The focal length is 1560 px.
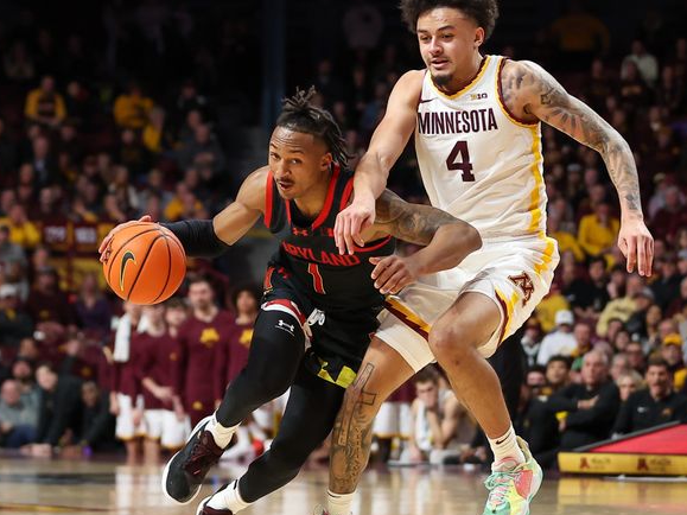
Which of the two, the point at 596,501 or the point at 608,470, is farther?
the point at 608,470

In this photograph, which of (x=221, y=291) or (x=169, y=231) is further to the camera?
(x=221, y=291)

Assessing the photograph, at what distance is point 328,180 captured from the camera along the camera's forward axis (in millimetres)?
6195

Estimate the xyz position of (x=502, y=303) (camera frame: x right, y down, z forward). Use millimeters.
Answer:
(613, 176, 5991)

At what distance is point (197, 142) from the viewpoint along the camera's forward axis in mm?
20428

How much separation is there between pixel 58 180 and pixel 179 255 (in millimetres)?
14208

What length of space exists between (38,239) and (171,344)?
4056mm

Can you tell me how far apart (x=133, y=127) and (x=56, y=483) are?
35.2 ft

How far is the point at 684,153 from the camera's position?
17.6 metres

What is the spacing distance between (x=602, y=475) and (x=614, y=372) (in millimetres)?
1577

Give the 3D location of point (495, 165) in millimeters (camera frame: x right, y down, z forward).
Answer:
(612, -371, 6261)

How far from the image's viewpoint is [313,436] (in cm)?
623

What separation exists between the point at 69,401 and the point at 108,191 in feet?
11.8

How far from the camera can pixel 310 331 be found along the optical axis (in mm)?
6255

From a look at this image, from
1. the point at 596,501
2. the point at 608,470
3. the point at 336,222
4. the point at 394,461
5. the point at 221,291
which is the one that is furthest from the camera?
the point at 221,291

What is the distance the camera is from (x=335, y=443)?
6.20 m

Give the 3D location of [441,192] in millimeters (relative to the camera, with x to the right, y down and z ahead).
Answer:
(405, -266, 6403)

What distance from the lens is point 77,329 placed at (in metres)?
18.3

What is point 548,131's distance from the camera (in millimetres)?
17965

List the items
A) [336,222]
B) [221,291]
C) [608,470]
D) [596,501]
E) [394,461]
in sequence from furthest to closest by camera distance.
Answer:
1. [221,291]
2. [394,461]
3. [608,470]
4. [596,501]
5. [336,222]

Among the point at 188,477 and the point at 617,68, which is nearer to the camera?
the point at 188,477

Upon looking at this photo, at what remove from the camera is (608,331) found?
14.1 m

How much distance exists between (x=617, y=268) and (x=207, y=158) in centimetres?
669
